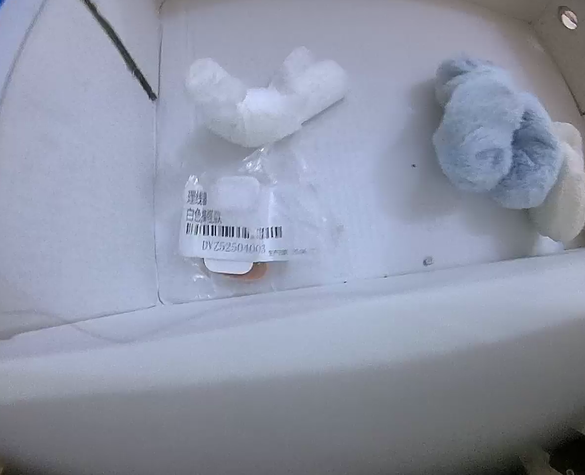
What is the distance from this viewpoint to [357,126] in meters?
0.14

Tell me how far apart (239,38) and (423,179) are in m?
0.13

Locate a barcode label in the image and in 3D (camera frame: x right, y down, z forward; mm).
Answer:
(234,228), at (-22, -4, 116)

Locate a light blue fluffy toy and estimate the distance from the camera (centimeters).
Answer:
(496, 144), 9.7 centimeters

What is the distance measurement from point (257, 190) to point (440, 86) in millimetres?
110

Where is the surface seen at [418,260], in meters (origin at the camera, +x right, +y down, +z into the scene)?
(0.056, 0.009, 0.126)

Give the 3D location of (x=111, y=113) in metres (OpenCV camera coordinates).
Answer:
(-0.062, -0.047, 0.089)

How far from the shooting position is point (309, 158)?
132 millimetres

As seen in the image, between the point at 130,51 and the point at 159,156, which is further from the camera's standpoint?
the point at 159,156

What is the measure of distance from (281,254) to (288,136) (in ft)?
0.18

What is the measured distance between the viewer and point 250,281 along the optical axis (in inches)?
4.74

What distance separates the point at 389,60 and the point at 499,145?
0.273ft

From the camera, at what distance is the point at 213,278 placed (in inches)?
4.73

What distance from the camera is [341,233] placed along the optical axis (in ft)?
0.41

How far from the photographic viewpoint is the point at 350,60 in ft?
0.48

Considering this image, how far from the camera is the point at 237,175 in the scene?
122 mm

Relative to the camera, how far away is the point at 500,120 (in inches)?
3.72
